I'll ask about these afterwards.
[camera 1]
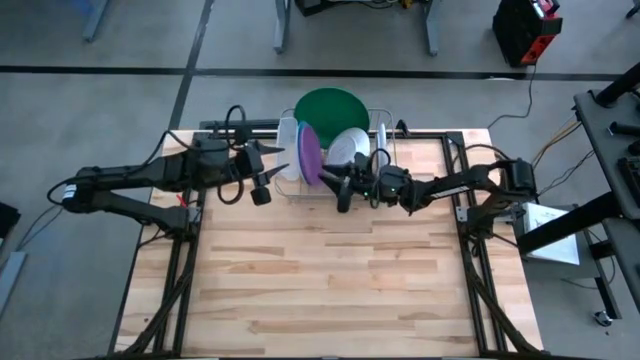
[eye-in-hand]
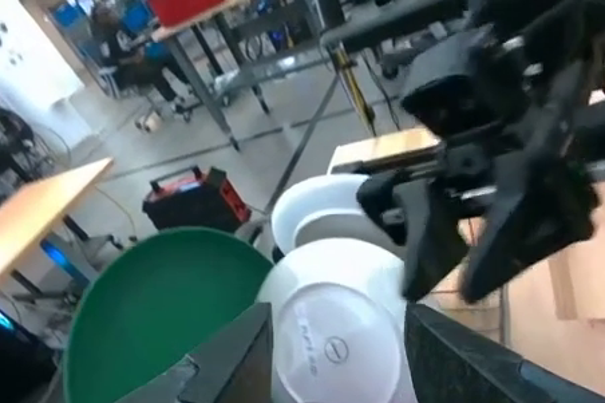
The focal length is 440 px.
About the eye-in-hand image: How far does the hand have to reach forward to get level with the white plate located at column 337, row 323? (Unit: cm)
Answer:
Around 25.0 centimeters.
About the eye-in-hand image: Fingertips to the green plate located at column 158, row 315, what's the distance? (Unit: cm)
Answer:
Around 35.8 centimeters.
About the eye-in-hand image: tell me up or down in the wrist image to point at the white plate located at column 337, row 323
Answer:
Down.
